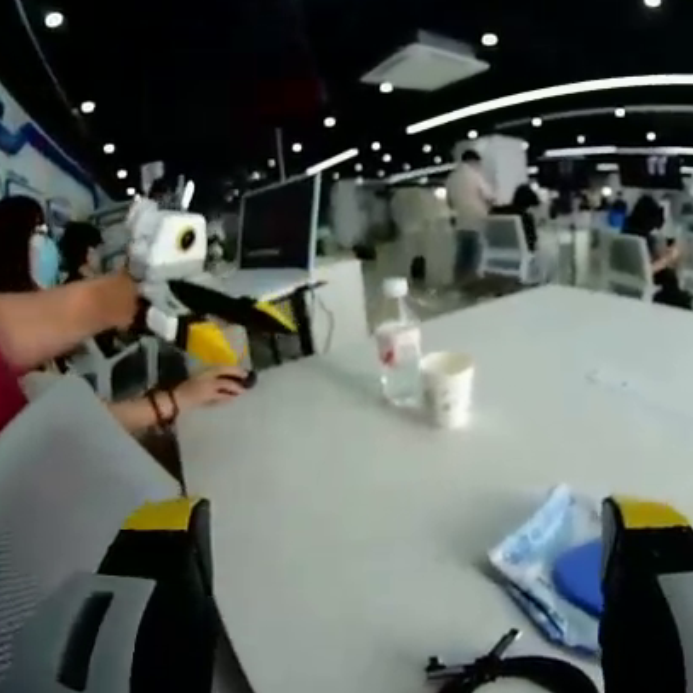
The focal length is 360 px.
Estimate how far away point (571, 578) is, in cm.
21.1
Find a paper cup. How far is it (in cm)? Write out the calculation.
Pixel: (448, 370)
Opposite edges: (447, 353), (447, 428)
Span in pixels = 428 - 353 = 75 px
True span ~ 9.7 cm
Distance = focal length * true span / span in pixels = 360 * 9.7 / 75 = 46.6 cm
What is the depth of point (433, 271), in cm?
481.1
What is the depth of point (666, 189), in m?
2.181
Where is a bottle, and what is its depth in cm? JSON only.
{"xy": [399, 327], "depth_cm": 48.0}
